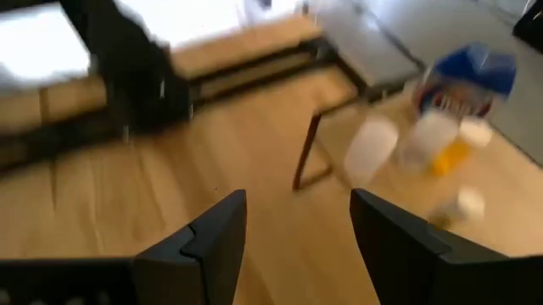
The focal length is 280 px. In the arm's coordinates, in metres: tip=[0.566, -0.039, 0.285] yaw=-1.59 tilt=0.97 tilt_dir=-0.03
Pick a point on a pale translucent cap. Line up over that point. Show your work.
Pale translucent cap: at (476, 130)
Where the gripper would land: (279, 297)
Gap right in the picture ≈ 0.163 m
Gap up in the picture ≈ 0.104 m
Picture right, in the arm's axes = (cos(yaw), sin(yaw)) = (cos(-1.59), sin(-1.59)) = (-0.019, -1.000)
Picture up, in the arm's axes = (-sin(yaw), cos(yaw)) = (1.000, -0.019)
Move = gap right * picture right + gap up * picture up = 0.163 * (-0.019, -1.000) + 0.104 * (1.000, -0.019) = (0.101, -0.165) m
Goal = tip + move = (0.566, -0.039) + (0.101, -0.165) = (0.667, -0.204) m
Distance to move = sqrt(0.101^2 + (-0.165)^2) = 0.193 m
Lined up before moving (within 0.02 m)? 0.193 >= 0.02, so no
